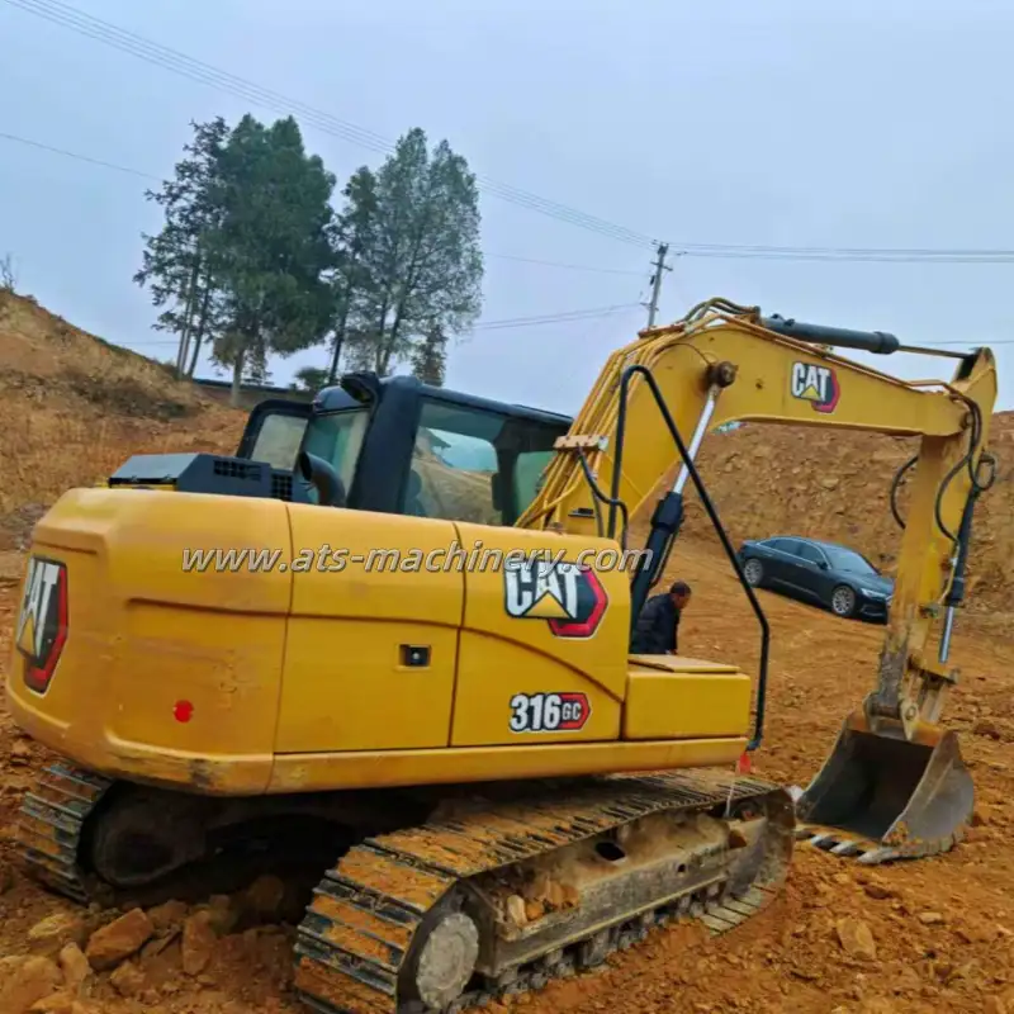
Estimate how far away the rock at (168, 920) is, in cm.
403.5
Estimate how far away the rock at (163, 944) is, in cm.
380.3
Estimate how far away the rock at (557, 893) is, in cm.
389.2
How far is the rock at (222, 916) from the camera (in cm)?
406.6
